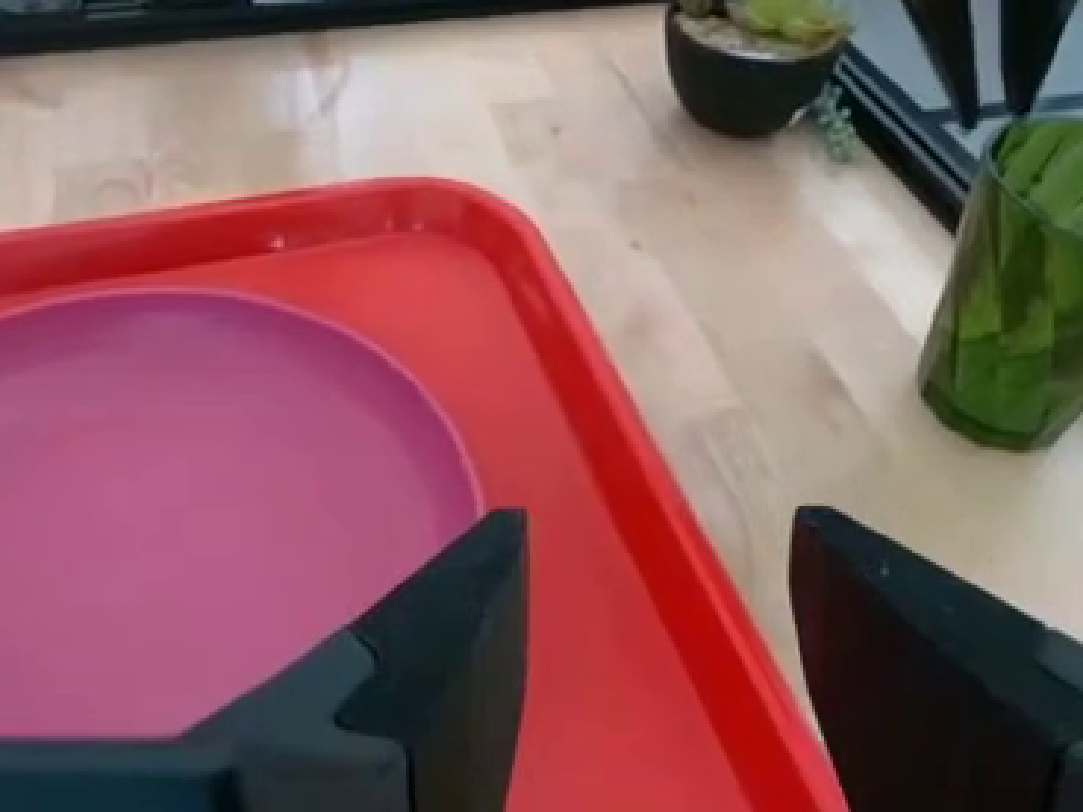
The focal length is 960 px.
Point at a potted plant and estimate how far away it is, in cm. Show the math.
Pixel: (751, 51)
Edges: (666, 12), (826, 79)
Span in the image = √((826 − 666)² + (79 − 12)²) = 173 px
Physical span ≈ 9.7 cm
Depth = focal length × physical span / span in the image = 960 × 9.7 / 173 = 53.8 cm
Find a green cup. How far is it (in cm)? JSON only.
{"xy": [1019, 316], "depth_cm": 35.5}
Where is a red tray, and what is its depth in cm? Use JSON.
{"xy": [672, 807], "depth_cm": 28.4}
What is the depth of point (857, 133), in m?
0.56
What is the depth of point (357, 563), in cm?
32.8
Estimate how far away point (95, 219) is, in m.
0.47
